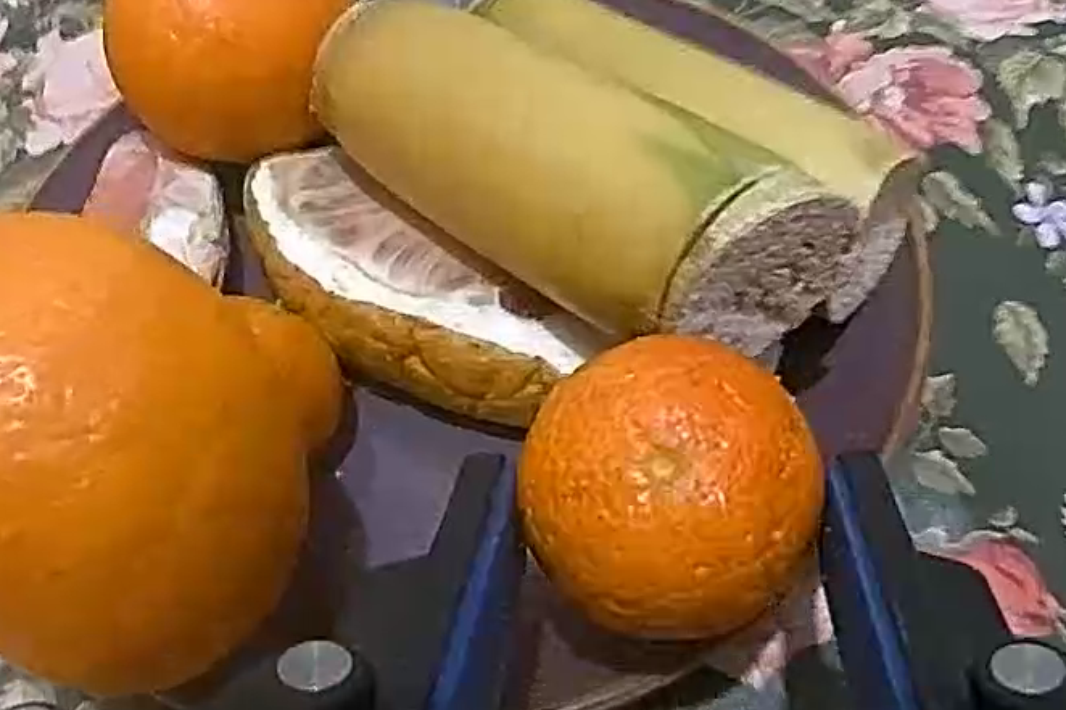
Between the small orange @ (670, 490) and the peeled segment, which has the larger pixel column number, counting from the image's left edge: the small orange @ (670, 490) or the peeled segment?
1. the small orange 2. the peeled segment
1.
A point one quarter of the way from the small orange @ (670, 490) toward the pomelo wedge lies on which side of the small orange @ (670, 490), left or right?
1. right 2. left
2.
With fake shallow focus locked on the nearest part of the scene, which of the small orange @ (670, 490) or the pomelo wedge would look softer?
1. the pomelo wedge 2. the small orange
1.
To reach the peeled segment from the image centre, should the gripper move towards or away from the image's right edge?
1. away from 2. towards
1.
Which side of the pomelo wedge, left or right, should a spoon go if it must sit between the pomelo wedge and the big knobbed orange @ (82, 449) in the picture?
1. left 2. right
1.
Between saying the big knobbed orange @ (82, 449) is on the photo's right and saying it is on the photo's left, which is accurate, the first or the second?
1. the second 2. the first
1.
